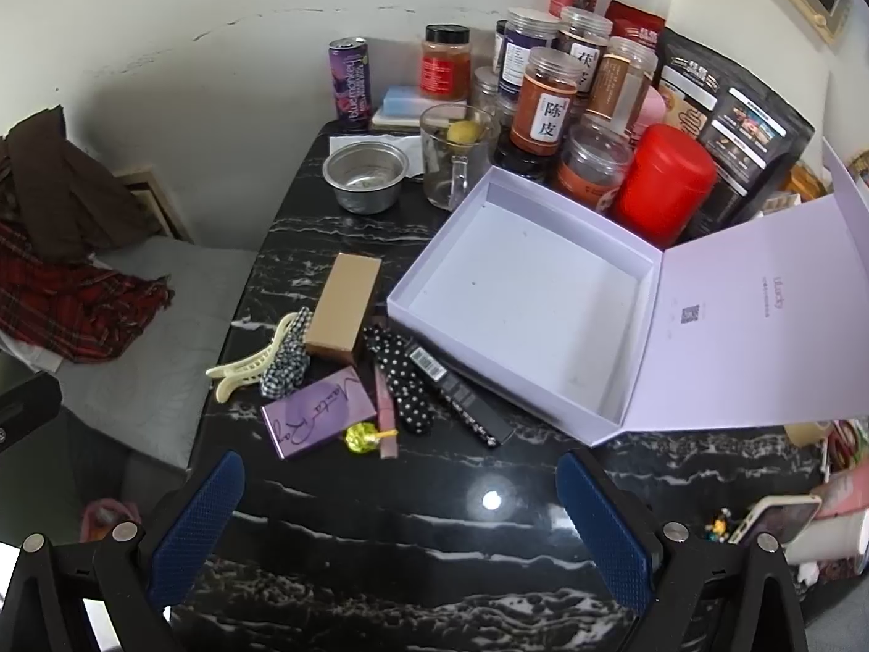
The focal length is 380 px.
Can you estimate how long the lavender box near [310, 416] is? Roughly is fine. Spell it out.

Ninety millimetres.

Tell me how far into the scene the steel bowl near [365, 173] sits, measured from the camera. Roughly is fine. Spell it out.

Four hundred fifty-two millimetres.

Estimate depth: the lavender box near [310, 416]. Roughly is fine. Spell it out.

Three hundred eight millimetres.

